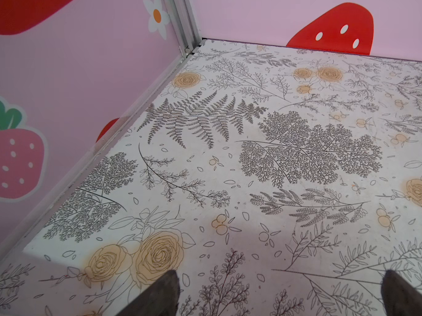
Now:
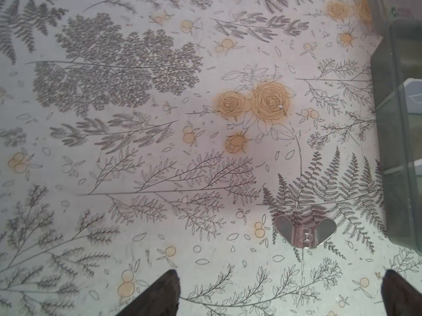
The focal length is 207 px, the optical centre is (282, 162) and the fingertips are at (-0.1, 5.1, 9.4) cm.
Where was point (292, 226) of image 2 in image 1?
out of view
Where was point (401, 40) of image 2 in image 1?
out of view
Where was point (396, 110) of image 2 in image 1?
out of view
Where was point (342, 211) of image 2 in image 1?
out of view
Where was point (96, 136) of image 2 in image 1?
[290, 207]
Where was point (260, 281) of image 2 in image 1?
out of view
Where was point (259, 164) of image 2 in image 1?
out of view
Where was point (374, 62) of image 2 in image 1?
out of view
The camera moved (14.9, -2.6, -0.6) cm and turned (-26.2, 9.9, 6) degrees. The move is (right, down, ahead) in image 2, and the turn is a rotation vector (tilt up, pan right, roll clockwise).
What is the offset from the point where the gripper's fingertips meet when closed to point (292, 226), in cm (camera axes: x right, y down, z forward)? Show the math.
In image 1: out of view, so can't triangulate
Depth by eye ≈ 19.1 cm
Right of the camera ≈ 0.9 cm
Down from the camera ≈ 5.5 cm
Offset = (right, down, depth) − fingertips = (0.9, 5.5, 19.1) − (-0.1, 5.1, 9.4) = (1.0, 0.4, 9.7) cm
Between the fingers? no
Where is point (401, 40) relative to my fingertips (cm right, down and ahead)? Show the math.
In image 1: out of view, so can't triangulate
Depth by eye ≈ 21.5 cm
Right of the camera ≈ 12.4 cm
Down from the camera ≈ -11.9 cm
Offset = (right, down, depth) − fingertips = (12.4, -11.9, 21.5) − (-0.1, 5.1, 9.4) = (12.5, -17.0, 12.1) cm
Between the fingers? no
